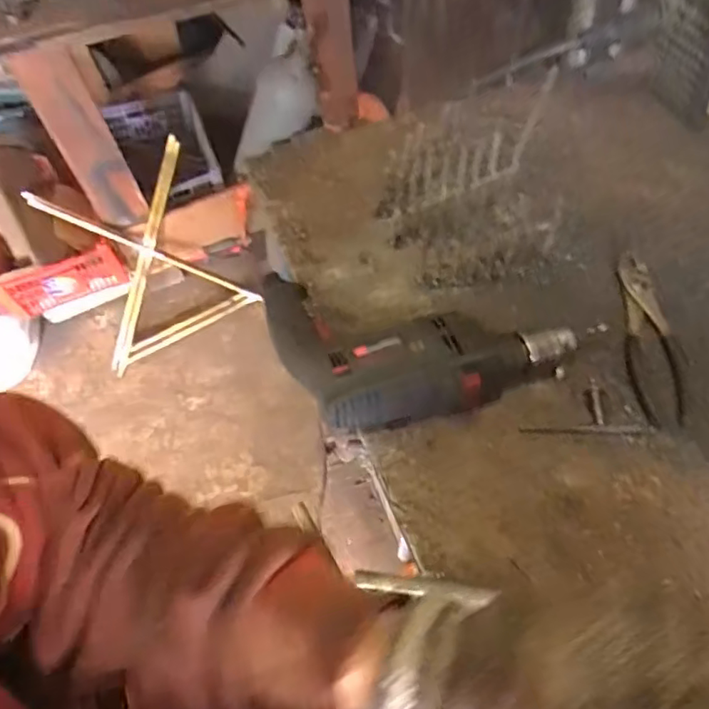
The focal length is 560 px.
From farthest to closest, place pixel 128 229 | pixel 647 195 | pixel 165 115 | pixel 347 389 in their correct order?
pixel 165 115 > pixel 128 229 > pixel 647 195 > pixel 347 389

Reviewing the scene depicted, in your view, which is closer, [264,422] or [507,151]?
[507,151]

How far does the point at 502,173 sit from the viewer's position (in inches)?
23.57

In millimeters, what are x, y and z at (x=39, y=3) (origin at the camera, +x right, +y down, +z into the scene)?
(-650, -725, 1162)

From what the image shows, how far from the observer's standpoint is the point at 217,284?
1.618 metres

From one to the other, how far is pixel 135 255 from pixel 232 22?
60.4 cm

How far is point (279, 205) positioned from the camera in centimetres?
65.3

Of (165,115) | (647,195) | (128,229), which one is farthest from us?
(165,115)

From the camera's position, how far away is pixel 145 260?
4.898 feet

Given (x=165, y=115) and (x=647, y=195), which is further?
(x=165, y=115)

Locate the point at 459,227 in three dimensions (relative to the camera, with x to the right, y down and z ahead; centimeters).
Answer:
(11.9, -14.3, 63.6)

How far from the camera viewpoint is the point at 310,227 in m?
0.662

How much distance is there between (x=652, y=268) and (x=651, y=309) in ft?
0.183

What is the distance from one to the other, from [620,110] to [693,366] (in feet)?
1.144

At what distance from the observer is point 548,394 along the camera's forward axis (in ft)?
1.738

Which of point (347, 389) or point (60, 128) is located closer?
point (347, 389)

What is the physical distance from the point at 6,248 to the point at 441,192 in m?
1.206

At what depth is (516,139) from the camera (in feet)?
1.878

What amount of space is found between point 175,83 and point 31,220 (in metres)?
0.735

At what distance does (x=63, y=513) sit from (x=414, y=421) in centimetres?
32.0

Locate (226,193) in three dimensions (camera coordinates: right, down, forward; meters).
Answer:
(-0.332, -0.417, 1.461)

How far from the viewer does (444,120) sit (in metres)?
0.604

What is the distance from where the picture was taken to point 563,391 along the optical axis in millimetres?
529
